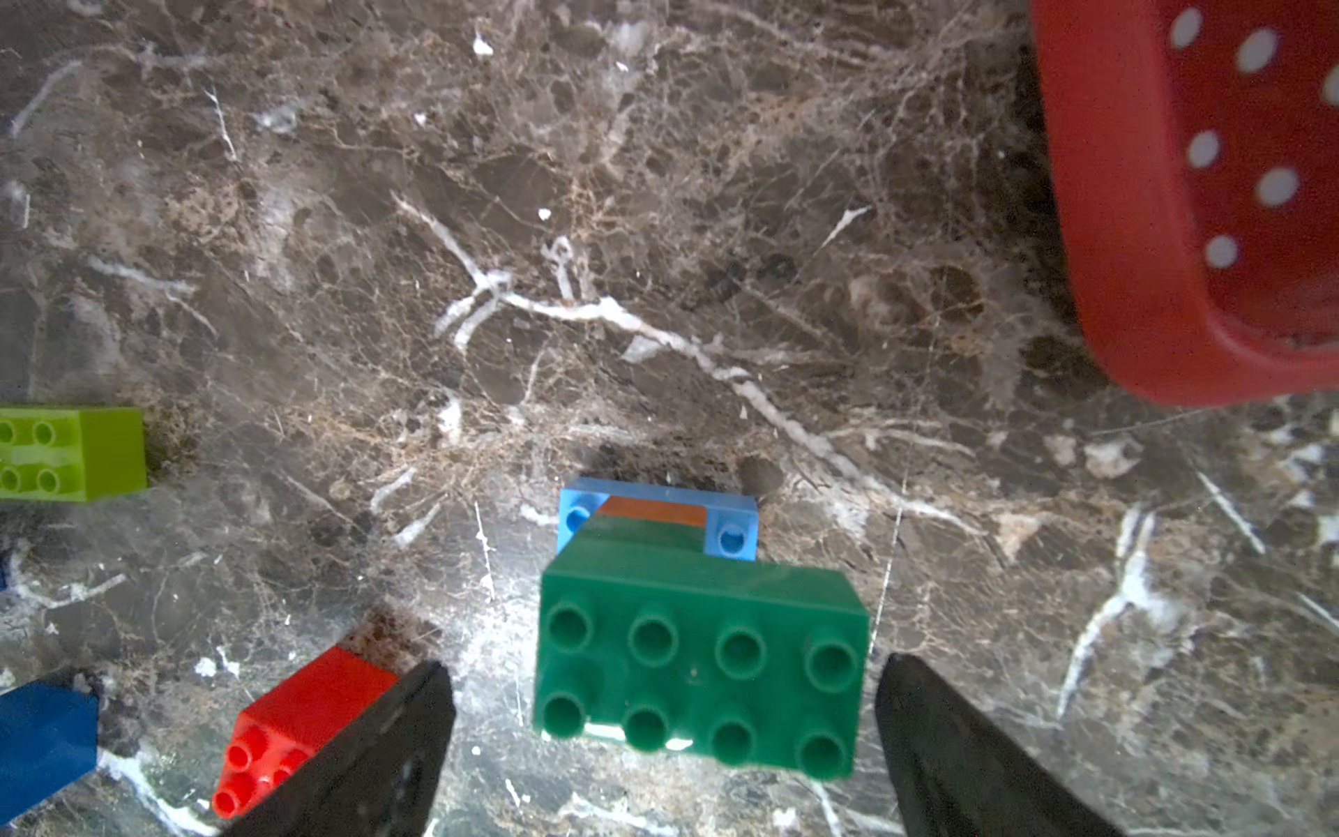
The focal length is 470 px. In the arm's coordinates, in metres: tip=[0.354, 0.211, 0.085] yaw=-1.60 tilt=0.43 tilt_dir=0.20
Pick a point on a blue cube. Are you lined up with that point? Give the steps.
Blue cube: at (732, 510)
Going straight down, the gripper lands at: (670, 683)
Offset right in the image ≈ 0.013 m
Offset up in the image ≈ 0.019 m
Image right, in the arm's axes = (cos(yaw), sin(yaw)) = (cos(-1.60), sin(-1.60)) = (-0.029, -1.000)
Image up, in the arm's axes = (-sin(yaw), cos(yaw)) = (1.000, -0.029)
Move = offset right × image right + offset up × image up = 0.013 × (-0.029, -1.000) + 0.019 × (1.000, -0.029) = (0.019, -0.014) m
Goal = tip + move = (0.354, 0.211) + (0.019, -0.014) = (0.373, 0.197) m
Length of the move = √(0.019² + (-0.014)²) = 0.024 m
Lined up (within 0.02 m)? 0.024 ≥ 0.02, so no
